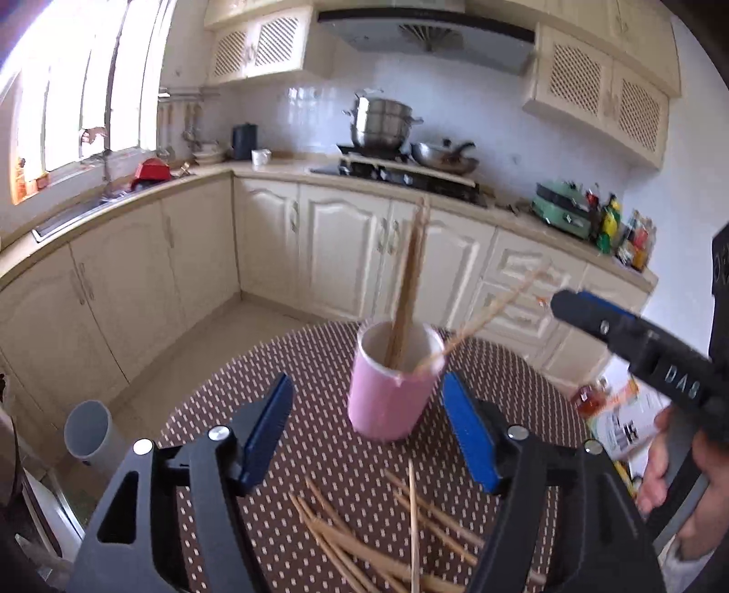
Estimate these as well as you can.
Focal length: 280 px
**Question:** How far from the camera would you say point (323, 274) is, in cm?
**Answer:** 133.9 cm.

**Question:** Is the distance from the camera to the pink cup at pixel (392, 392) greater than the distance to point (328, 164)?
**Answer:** No.

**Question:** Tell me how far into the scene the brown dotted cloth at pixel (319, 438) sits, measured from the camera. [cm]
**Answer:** 29.2 cm.

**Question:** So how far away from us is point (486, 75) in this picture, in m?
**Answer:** 1.081 m.

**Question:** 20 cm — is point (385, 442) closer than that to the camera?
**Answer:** No.

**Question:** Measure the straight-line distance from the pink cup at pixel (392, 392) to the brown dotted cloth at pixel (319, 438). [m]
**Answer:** 0.119 m.

